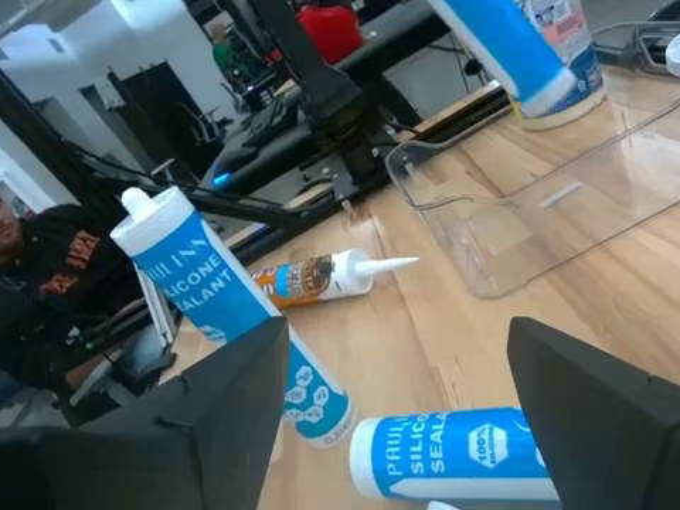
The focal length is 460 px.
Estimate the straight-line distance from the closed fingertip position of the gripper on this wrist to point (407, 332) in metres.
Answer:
0.305

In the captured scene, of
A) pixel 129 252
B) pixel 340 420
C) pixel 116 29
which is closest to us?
pixel 129 252

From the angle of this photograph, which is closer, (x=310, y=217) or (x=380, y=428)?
(x=380, y=428)

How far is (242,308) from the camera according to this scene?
0.294 meters

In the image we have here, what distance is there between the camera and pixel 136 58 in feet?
14.266

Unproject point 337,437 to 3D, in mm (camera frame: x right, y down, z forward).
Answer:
(-1, 139, 348)

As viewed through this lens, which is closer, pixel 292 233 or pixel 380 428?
pixel 380 428

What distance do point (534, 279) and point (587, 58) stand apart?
12.32 inches

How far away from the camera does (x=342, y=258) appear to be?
0.481 metres

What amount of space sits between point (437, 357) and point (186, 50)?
15.466ft

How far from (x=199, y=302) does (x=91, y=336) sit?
0.645 meters

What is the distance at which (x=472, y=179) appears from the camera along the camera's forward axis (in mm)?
569

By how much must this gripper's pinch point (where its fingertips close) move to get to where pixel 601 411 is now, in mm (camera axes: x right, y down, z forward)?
(26, 5, -38)

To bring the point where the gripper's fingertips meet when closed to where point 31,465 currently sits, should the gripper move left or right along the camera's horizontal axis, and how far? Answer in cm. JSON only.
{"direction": "left", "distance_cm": 3.9}

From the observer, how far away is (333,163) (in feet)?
2.713

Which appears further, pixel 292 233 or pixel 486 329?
pixel 292 233

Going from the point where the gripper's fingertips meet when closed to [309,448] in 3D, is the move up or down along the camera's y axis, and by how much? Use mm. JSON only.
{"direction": "down", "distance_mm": 133}

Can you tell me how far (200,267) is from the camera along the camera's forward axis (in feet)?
0.908

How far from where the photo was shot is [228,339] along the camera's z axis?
11.70 inches

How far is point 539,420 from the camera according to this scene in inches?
3.55

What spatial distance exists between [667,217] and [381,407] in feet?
0.876

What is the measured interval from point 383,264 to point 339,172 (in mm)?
355

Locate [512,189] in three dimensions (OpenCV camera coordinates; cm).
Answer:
(19.1, -7.3, 50.1)

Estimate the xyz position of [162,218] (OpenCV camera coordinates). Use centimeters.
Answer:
(-10.1, -2.0, 26.6)

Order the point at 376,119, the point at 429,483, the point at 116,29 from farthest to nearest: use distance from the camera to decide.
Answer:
the point at 116,29
the point at 376,119
the point at 429,483

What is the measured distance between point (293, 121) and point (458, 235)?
0.770 metres

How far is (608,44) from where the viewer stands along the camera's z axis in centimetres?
60.8
